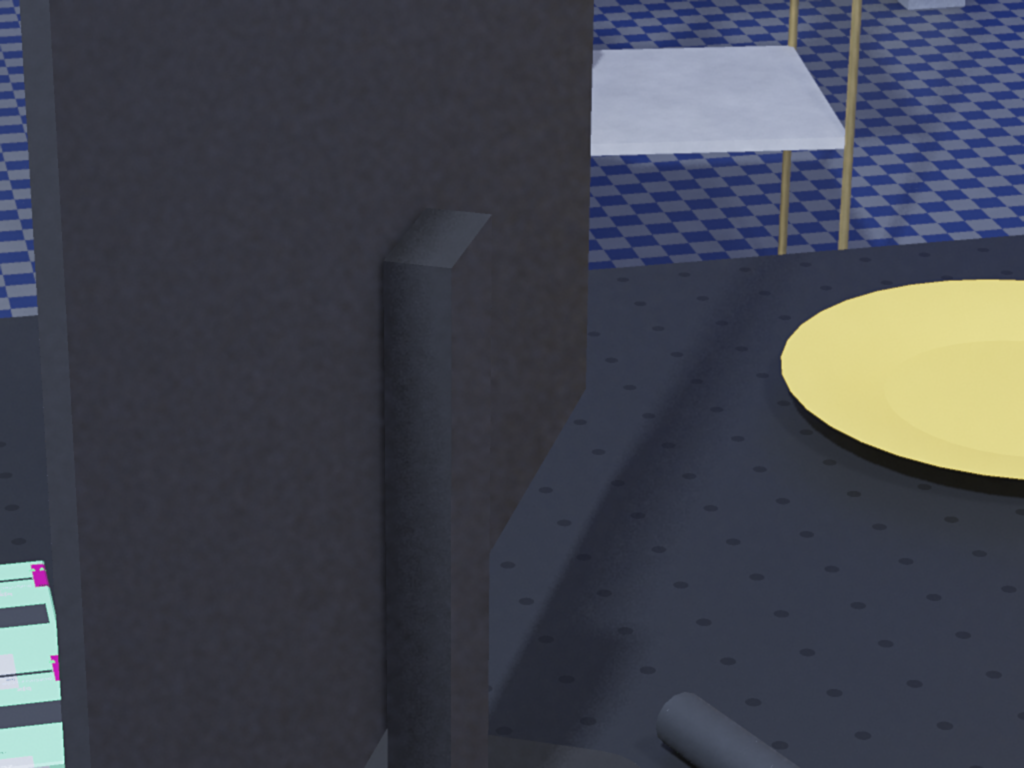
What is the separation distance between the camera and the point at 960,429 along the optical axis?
5.273ft

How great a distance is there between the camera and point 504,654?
54.69 inches

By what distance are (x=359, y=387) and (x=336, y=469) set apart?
3.4 cm

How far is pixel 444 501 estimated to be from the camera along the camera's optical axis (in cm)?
110.8

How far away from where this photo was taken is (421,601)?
3.697 ft

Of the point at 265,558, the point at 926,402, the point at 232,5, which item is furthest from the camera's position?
the point at 926,402

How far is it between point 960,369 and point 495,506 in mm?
466

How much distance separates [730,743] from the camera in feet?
4.174

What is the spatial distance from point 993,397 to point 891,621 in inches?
10.24

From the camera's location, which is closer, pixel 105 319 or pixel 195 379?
pixel 105 319

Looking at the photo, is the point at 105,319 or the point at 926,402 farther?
the point at 926,402

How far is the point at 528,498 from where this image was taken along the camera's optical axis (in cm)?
153.6

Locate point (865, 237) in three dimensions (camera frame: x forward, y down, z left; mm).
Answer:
(3729, -179, -433)

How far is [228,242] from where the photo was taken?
0.913 meters

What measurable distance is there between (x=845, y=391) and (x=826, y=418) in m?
0.053

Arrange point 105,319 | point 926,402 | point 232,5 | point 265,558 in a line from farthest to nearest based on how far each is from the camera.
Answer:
point 926,402 > point 265,558 > point 232,5 > point 105,319

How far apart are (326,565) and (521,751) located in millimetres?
265

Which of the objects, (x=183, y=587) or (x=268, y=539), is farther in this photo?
(x=268, y=539)

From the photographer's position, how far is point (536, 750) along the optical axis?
1.293 m

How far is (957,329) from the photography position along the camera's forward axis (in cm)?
172.2

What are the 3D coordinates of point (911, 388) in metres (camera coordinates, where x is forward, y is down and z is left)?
(1.655, 0.002, -0.217)

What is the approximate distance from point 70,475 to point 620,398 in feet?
2.808

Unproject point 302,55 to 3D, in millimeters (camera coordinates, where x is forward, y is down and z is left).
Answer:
(963, -104, 66)
